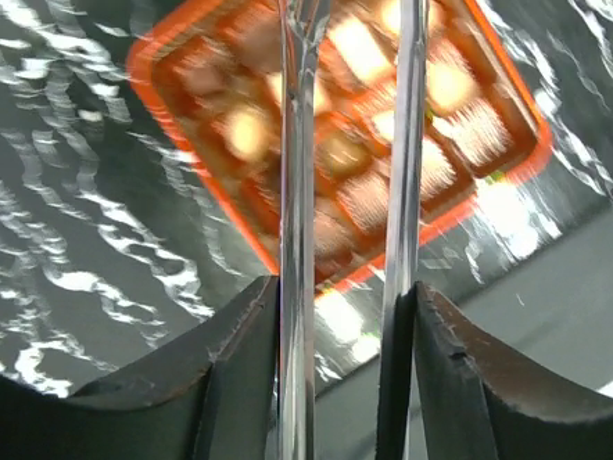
[INFO] nearer item, pixel [384, 3] vs pixel [610, 322]: pixel [384, 3]
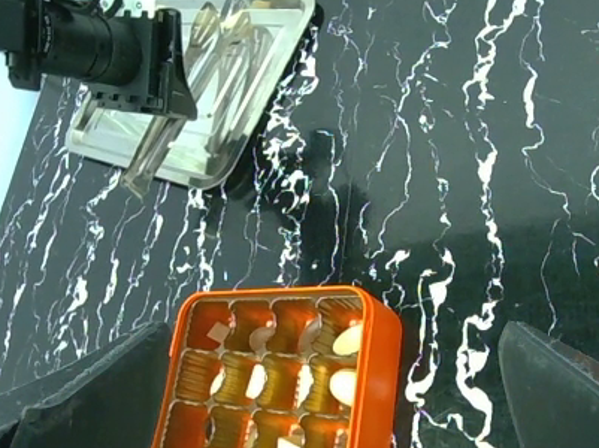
[INFO] nearer item, pixel [534, 350] vs pixel [393, 88]: pixel [534, 350]
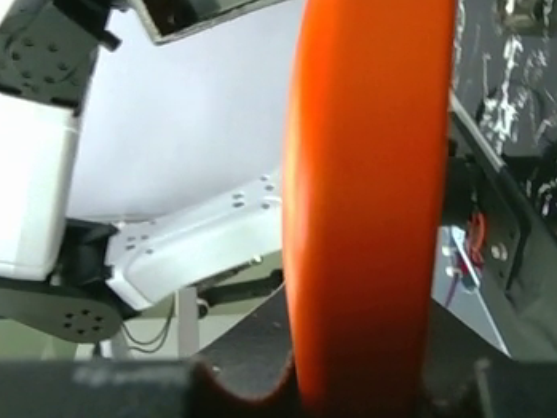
[INFO] nearer item, pixel [3, 166] vs pixel [139, 134]: pixel [3, 166]
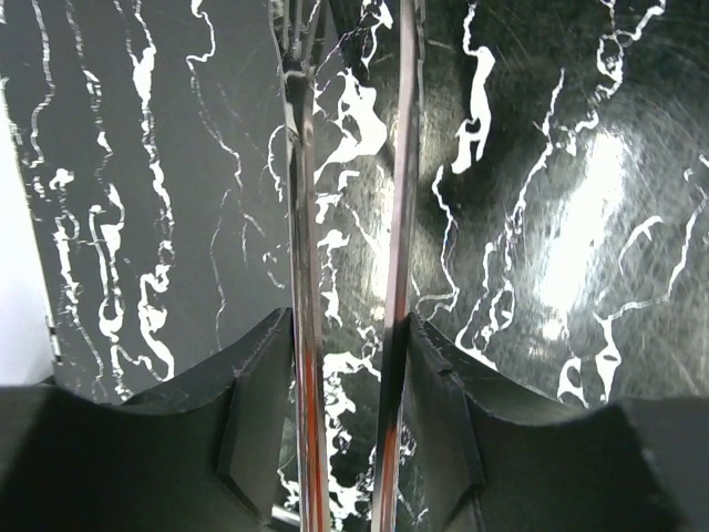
[INFO] nearer item, pixel [286, 299] vs pixel [22, 470]: pixel [22, 470]
